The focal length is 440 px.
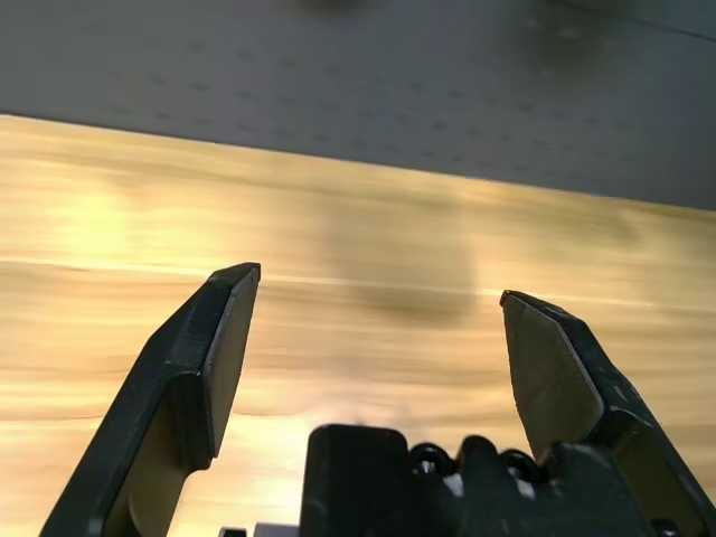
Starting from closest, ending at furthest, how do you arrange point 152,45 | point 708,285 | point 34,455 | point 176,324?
point 176,324, point 34,455, point 152,45, point 708,285

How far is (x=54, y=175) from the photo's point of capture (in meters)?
0.250

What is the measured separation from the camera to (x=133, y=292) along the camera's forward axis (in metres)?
0.222

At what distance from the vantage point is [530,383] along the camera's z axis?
0.105 meters

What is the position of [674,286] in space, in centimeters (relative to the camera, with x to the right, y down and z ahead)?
(20.8, 0.9, 28.6)

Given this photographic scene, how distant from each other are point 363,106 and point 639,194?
25.6 cm

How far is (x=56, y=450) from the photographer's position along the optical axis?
0.178m

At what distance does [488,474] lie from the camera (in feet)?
0.201

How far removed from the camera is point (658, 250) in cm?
30.3

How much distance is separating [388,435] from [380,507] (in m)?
0.012

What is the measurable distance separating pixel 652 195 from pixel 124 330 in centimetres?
40.6

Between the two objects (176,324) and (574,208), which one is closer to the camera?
(176,324)

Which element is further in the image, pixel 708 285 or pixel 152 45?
pixel 708 285

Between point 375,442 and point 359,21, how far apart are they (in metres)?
0.219

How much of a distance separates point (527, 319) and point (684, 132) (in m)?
0.304

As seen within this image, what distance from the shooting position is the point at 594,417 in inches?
3.20

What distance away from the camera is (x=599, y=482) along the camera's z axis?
62mm

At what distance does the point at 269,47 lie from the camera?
229 millimetres

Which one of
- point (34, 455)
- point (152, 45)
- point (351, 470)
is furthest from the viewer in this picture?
point (152, 45)

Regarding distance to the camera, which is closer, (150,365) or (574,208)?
(150,365)

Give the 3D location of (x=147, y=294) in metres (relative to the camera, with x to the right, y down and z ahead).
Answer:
(-0.105, 0.011, 0.222)

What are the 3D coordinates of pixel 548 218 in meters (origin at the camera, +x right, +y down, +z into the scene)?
(0.132, -0.037, 0.301)

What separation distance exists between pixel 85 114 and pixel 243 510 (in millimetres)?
227
